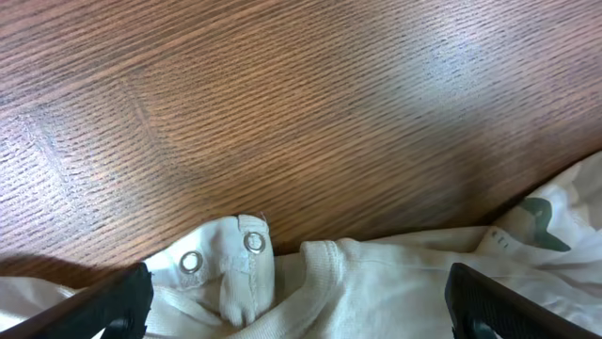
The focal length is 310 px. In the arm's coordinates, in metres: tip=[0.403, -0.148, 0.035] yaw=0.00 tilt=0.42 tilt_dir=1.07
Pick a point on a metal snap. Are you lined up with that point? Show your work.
Metal snap: pixel (254, 240)
Where the gripper would land: (278, 234)
Error right in the picture ≈ -0.012 m
Error up in the picture ≈ 0.000 m
Picture right, in the arm's axes = (cos(yaw), sin(yaw)) = (cos(0.00), sin(0.00)) = (1.000, 0.000)
Picture up, in the arm's axes = (-sin(yaw), cos(yaw)) = (0.000, 1.000)
Move = error right × picture right + error up × picture up = -0.012 × (1.000, 0.000) + 0.000 × (0.000, 1.000) = (-0.012, 0.000) m
Target = tip + move = (0.403, -0.148) + (-0.012, 0.000) = (0.391, -0.148) m
Distance to move = √((-0.012)² + 0.000²) = 0.012 m
Lined up (within 0.02 m)? 0.012 < 0.02, so yes
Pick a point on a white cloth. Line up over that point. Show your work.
White cloth: pixel (352, 288)
Where the gripper would land: (278, 234)
Error right in the picture ≈ 0.030 m
Error up in the picture ≈ -0.021 m
Picture right, in the arm's axes = (cos(yaw), sin(yaw)) = (cos(0.00), sin(0.00)) = (1.000, 0.000)
Picture up, in the arm's axes = (-sin(yaw), cos(yaw)) = (0.000, 1.000)
Move = error right × picture right + error up × picture up = 0.030 × (1.000, 0.000) + (-0.021) × (0.000, 1.000) = (0.030, -0.021) m
Target = tip + move = (0.403, -0.148) + (0.030, -0.021) = (0.433, -0.169) m
Distance to move = √(0.030² + (-0.021)²) = 0.037 m
Lined up before moving (within 0.02 m)? 0.037 ≥ 0.02, so no
